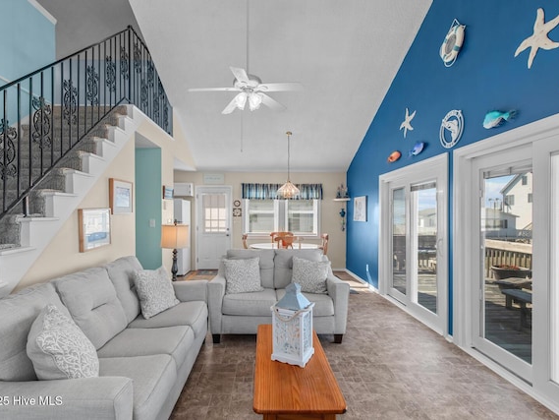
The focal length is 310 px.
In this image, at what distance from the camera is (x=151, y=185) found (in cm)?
460

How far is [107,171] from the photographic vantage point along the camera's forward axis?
325 cm

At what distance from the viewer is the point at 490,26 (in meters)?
2.67

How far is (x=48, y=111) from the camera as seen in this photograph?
3.00 meters

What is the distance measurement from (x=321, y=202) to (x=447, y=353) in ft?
15.6

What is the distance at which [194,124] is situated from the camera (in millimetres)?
5501

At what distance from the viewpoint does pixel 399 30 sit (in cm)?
388

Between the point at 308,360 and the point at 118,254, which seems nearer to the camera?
the point at 308,360

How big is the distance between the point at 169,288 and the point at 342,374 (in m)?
1.74

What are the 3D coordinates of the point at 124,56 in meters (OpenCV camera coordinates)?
(-1.89, -1.87, 3.86)

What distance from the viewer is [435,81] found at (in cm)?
352

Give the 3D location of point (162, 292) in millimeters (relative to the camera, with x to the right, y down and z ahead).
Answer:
(-1068, 754, 2890)

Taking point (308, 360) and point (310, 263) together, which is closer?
point (308, 360)

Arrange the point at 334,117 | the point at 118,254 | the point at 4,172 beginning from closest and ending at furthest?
1. the point at 4,172
2. the point at 118,254
3. the point at 334,117

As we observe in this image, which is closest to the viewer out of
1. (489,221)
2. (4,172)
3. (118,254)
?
(4,172)

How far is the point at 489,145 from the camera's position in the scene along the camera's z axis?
8.72 ft

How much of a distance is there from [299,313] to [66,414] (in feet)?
3.84

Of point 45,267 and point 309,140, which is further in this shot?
point 309,140

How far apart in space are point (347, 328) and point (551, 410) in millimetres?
1906

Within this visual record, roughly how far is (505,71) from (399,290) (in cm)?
317

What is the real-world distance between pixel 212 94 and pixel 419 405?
4.57m

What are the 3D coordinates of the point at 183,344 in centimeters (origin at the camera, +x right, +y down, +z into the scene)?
(-68, 96, 225)

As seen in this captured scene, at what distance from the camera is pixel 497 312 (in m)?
2.79
